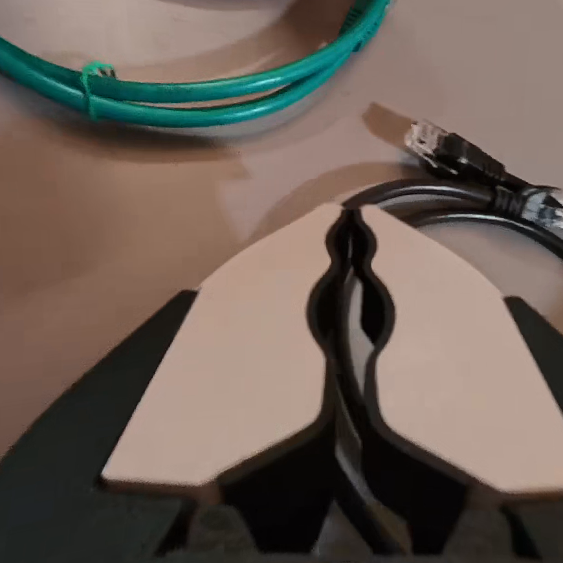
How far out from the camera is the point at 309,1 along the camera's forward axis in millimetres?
196

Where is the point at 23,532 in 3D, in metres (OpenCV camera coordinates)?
(-0.028, 0.028, 0.067)

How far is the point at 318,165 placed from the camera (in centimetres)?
18.0

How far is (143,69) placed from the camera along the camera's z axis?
172 millimetres

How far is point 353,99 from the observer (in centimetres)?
19.0

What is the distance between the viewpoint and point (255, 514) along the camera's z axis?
0.243ft

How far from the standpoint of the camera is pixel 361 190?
0.181m

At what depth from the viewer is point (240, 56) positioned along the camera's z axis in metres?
0.182

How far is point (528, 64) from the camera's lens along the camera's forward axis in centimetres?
21.7

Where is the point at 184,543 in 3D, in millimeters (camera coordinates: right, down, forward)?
(-10, 30, 65)

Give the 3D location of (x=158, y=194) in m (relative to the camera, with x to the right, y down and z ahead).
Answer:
(-0.035, -0.028, 0.164)

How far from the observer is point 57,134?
0.161 meters
